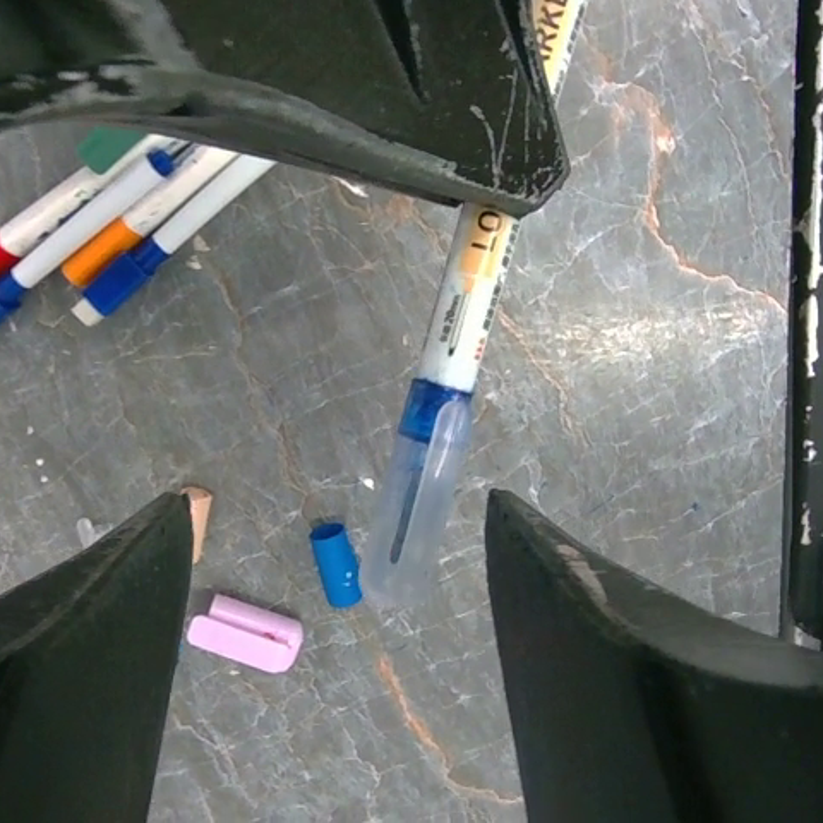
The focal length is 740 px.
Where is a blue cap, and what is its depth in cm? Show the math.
Pixel: (336, 561)
Edge pixels: (326, 524), (348, 605)
Size in the image = √((348 - 326)² + (605 - 524)²) = 84 px
Actual size ≈ 3.3 cm
Distance = focal length · actual size / size in the image = 740 · 3.3 / 84 = 29.1 cm
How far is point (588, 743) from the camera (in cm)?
8.7
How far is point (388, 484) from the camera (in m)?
0.139
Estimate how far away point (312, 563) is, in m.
0.305
